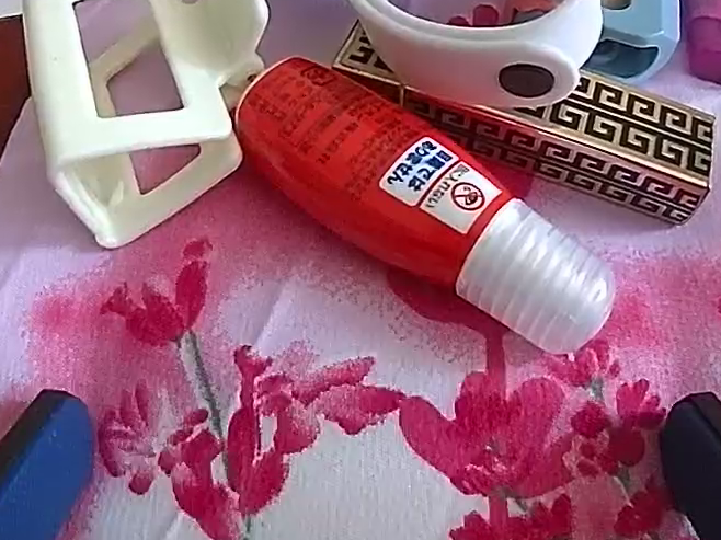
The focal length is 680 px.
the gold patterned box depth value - 124 mm
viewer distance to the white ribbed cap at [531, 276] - 106 mm
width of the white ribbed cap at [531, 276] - 18 mm
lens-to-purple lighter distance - 154 mm
